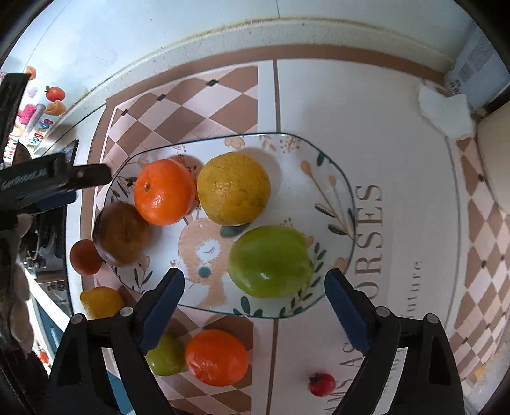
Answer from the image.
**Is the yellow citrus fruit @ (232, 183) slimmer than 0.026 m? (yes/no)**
no

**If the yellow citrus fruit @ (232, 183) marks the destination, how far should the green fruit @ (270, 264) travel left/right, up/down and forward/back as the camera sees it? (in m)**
0.024 left / 0.052 up / 0.010 forward

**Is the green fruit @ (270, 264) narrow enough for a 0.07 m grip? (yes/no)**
yes

